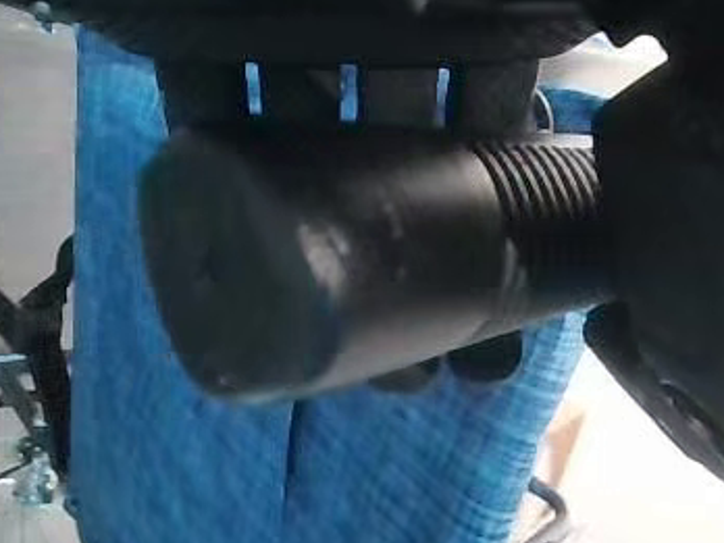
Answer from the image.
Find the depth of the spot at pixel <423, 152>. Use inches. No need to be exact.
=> About 3 inches.
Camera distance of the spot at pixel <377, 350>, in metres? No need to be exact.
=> About 0.07 metres.
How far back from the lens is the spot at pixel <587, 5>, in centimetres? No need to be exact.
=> About 7 centimetres.
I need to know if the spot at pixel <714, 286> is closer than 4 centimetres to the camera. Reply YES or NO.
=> NO.
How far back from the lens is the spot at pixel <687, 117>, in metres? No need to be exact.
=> About 0.07 metres.
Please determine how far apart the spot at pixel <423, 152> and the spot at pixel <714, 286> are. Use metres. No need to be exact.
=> About 0.04 metres.
